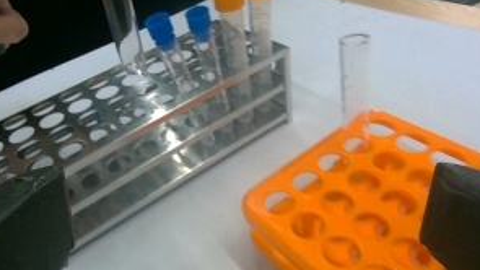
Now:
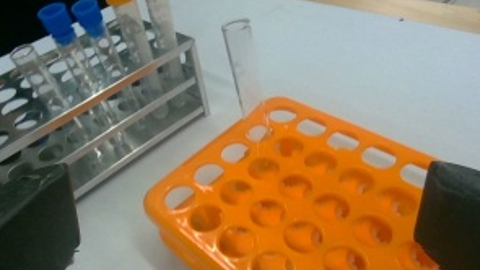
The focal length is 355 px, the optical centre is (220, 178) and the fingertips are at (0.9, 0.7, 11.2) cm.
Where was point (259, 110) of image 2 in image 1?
[357, 123]
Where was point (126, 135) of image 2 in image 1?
[213, 137]
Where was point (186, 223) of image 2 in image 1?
[284, 227]
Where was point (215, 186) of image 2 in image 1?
[314, 194]
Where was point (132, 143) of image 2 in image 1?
[218, 145]
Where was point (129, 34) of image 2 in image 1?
[228, 40]
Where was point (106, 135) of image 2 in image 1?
[196, 136]
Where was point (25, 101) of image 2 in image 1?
[126, 99]
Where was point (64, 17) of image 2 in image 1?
[166, 26]
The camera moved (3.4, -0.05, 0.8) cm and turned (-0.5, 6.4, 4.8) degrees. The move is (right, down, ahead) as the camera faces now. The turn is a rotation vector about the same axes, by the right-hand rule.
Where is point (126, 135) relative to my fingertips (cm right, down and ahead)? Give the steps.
Same point in image 1: (213, 137)
Lens distortion: small
With the camera's turn undone = (213, 137) rotated by (0.5, -6.4, -4.8) degrees = (170, 136)
Parallax in x = 170 - 126 = 44 px
Pixels from centre = 170 - 220 = -50 px
Depth = (focal length × move right - pixels from centre × move ahead) / parallax = (355 × 3.4 - (-50) × 0.8) / 44 = (1207 - (-40)) / 44 = 1247 / 44 = 28.3 cm
Right of the camera = (x - centre x) × depth / focal length = (126 - 220) × 28.3 / 355 = -7.5 cm
Down from the camera = (y - centre y) × depth / focal length = (135 - 178) × 28.3 / 355 = -3.4 cm
From the fingertips = (right, down, depth) - fingertips = (-7.5, -3.4, 28.3) - (0.9, 0.7, 11.2) = (-8.4, -4.1, 17.1) cm
If I closed now, would that point be between the fingertips? no
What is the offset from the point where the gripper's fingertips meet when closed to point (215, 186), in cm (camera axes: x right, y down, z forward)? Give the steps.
Same point in image 1: (314, 194)
Lens distortion: small
With the camera's turn undone = (314, 194) rotated by (0.5, -6.4, -4.8) degrees = (273, 184)
Parallax in x = 273 - 215 = 58 px
Pixels from centre = 273 - 220 = 53 px
Depth = (focal length × move right - pixels from centre × move ahead) / parallax = (355 × 3.4 - 53 × 0.8) / 58 = (1207 - 42.4) / 58 = 1164.6 / 58 = 20.1 cm
Right of the camera = (x - centre x) × depth / focal length = (215 - 220) × 20.1 / 355 = -0.3 cm
Down from the camera = (y - centre y) × depth / focal length = (186 - 178) × 20.1 / 355 = 0.5 cm
From the fingertips = (right, down, depth) - fingertips = (-0.3, 0.5, 20.1) - (0.9, 0.7, 11.2) = (-1.2, -0.2, 8.9) cm
If I closed now, would that point be between the fingertips? no
